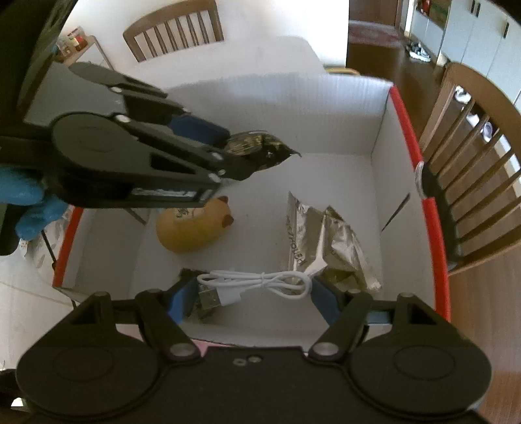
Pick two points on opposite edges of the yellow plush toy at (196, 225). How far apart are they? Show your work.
Real span ~ 7.5 cm
Edge pixels: (157, 235), (232, 217)
Span in the image = sqrt((232 - 157)**2 + (235 - 217)**2) = 77 px
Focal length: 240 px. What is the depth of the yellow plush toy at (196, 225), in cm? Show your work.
Depth = focal length * real span / span in the image = 240 * 7.5 / 77 = 23.4 cm
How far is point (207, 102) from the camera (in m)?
0.224
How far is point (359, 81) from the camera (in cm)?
17.6
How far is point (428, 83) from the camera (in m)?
1.362
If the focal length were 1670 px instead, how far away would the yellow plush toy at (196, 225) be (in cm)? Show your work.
Depth = focal length * real span / span in the image = 1670 * 7.5 / 77 = 162.7 cm
